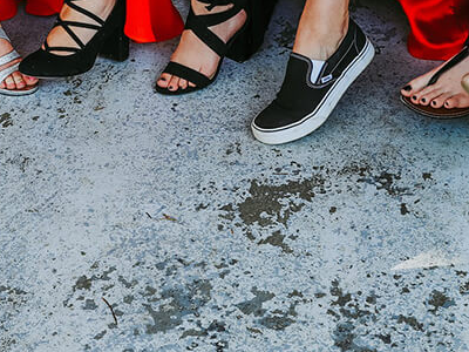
real distance the black slip-on sneaker at column 312, row 90 to the black block heel sandal at column 240, row 39:
0.7 feet
the black slip-on sneaker at column 312, row 90 measured width:
0.3 feet
